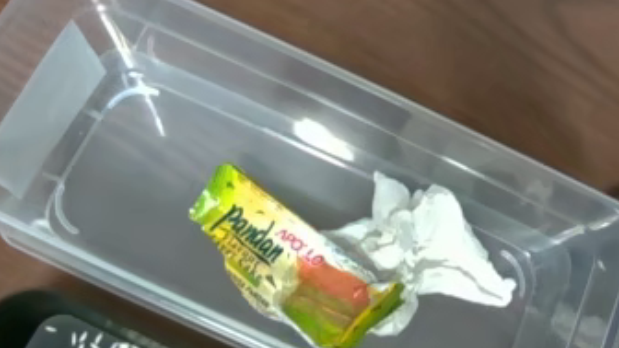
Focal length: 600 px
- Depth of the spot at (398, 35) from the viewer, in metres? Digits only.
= 0.427
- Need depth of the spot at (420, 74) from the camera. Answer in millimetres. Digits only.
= 417
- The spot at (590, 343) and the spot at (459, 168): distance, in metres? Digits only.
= 0.111
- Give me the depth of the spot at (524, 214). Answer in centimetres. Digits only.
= 33.1
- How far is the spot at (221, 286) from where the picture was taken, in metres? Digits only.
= 0.359
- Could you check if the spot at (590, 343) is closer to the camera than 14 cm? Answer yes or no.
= No.
